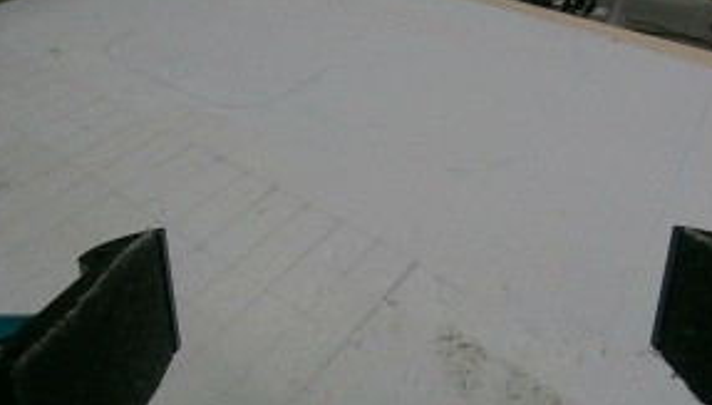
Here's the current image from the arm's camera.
What's the distance from my viewpoint to pixel [383, 31]?
(1) 186 mm (2) 89 mm (3) 806 mm (4) 387 mm
(4)
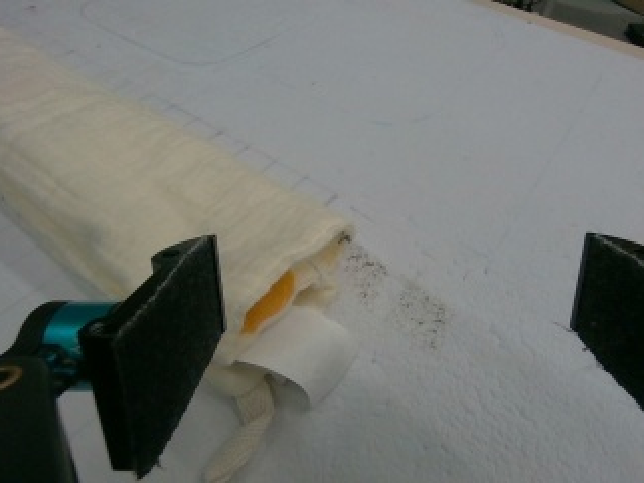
What's the distance from my viewpoint to pixel [250, 105]?
(1) 258 mm (2) 129 mm (3) 64 mm (4) 516 mm
(1)
